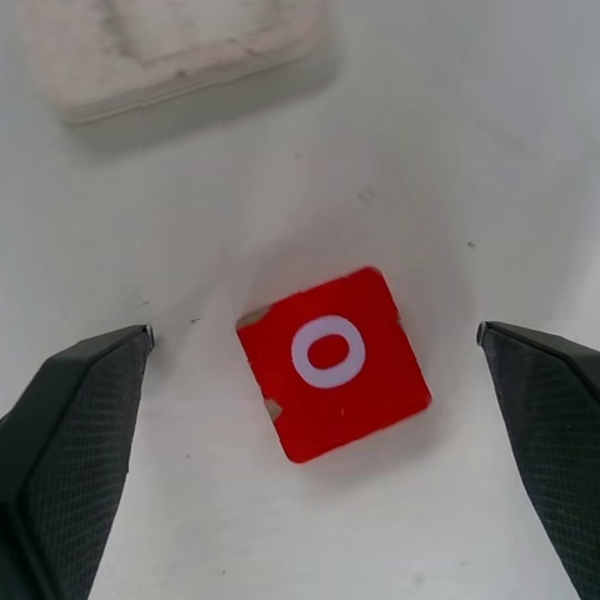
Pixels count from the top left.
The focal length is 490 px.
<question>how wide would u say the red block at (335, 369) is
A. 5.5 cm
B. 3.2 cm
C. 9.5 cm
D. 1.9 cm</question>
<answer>B</answer>
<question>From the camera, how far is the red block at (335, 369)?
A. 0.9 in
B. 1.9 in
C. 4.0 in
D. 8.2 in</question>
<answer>C</answer>
